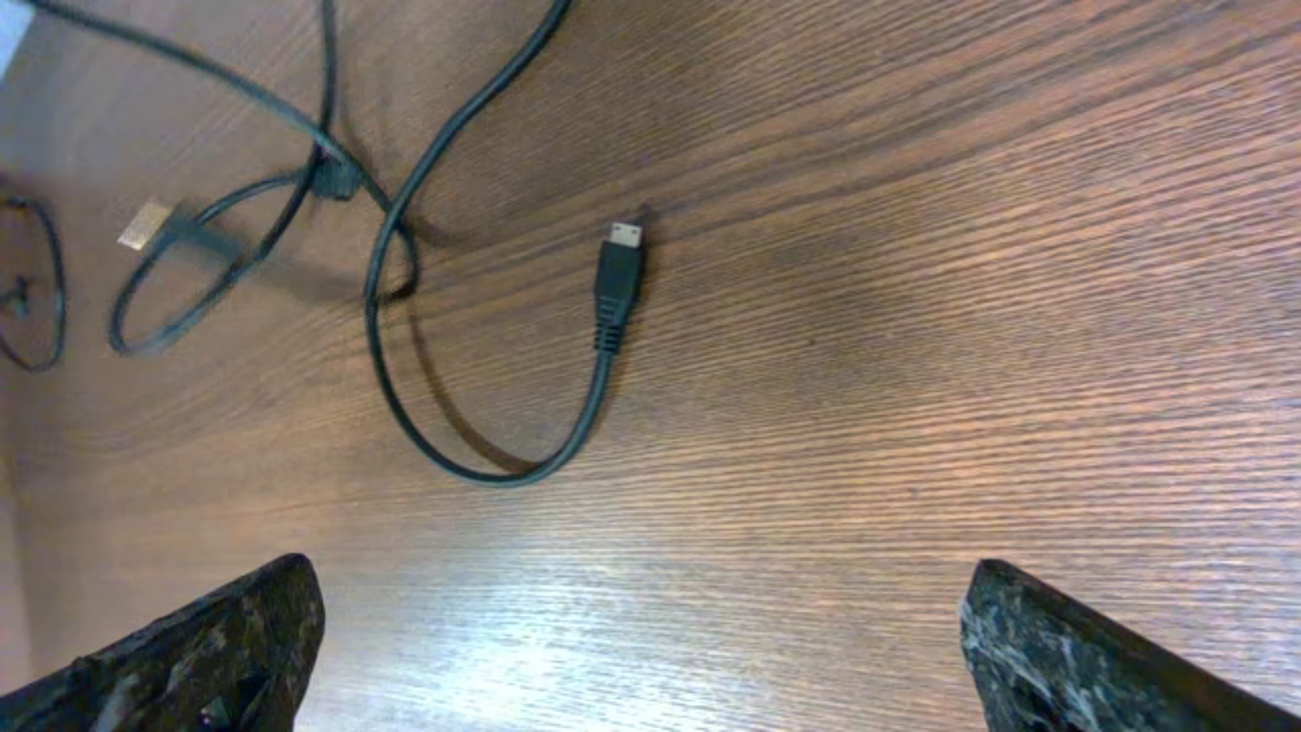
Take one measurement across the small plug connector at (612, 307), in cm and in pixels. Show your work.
Real size ≈ 4.6 cm
Edges: (604, 352), (629, 225)
Apparent size = √((629 - 604)² + (352 - 225)²) = 129 px
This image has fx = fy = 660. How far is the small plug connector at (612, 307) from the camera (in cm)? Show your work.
Distance from the camera = focal length × real size / apparent size = 660 × 4.6 / 129 = 23.5 cm
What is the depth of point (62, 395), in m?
0.634
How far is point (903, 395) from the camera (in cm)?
18.4
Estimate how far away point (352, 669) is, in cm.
36.0
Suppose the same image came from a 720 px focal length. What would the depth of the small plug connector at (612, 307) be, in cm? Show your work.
Distance from the camera = focal length × real size / apparent size = 720 × 4.6 / 129 = 25.7 cm
